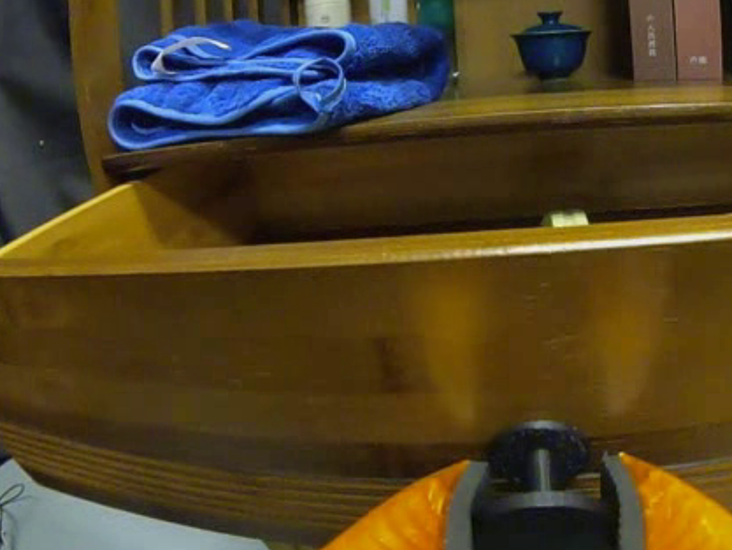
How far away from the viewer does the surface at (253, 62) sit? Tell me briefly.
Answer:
From the lens, the surface at (253, 62) is about 29.7 centimeters away.
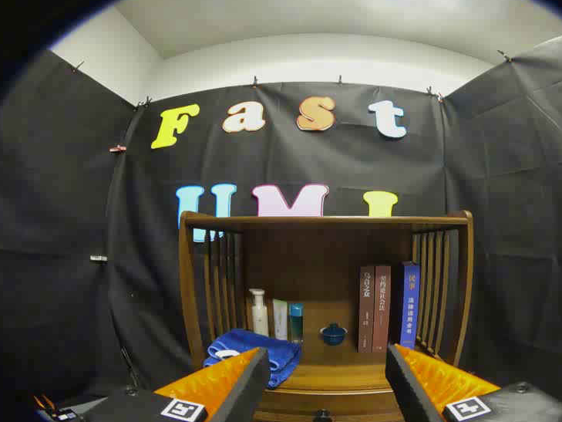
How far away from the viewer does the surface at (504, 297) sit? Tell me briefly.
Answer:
From the lens, the surface at (504, 297) is about 60.2 centimeters away.
